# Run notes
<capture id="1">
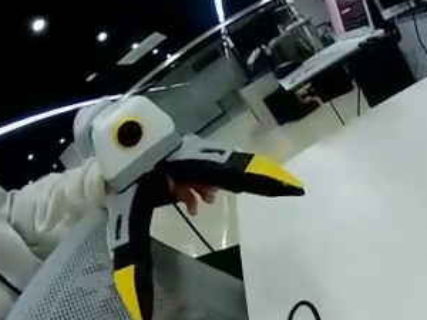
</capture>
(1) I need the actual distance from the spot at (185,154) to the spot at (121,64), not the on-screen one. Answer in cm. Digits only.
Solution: 524
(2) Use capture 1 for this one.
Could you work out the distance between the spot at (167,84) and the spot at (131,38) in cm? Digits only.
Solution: 114
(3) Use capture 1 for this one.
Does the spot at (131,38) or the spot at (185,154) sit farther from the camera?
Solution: spot at (131,38)
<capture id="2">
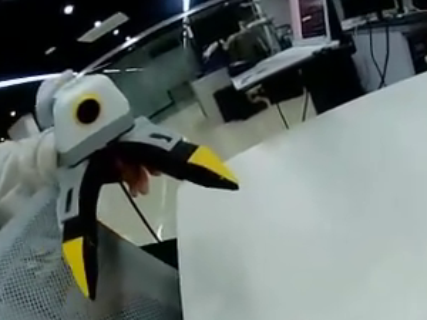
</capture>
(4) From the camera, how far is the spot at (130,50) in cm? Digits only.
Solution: 505
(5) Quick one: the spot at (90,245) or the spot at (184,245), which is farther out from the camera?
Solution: spot at (184,245)
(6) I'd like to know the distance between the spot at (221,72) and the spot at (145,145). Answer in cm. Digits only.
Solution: 372
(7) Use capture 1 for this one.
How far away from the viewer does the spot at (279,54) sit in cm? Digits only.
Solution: 375
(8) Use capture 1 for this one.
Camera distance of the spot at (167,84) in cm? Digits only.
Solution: 535
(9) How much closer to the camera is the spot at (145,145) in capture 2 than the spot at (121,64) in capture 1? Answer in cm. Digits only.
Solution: 469
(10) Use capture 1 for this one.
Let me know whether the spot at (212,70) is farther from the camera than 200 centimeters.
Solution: Yes.
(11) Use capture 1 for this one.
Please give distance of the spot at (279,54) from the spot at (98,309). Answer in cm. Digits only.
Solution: 395
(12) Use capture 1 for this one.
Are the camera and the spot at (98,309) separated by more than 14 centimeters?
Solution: Yes.
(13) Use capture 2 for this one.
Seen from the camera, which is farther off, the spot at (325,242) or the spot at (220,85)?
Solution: spot at (220,85)
